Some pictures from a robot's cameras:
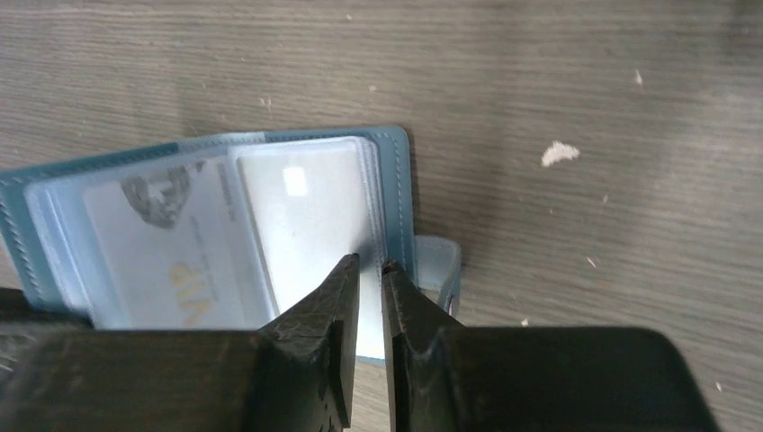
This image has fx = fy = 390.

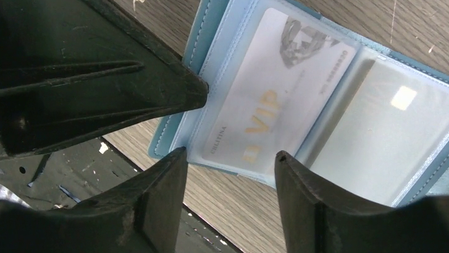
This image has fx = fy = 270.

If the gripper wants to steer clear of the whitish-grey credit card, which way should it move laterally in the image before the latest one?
Right
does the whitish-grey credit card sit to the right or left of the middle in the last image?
Right
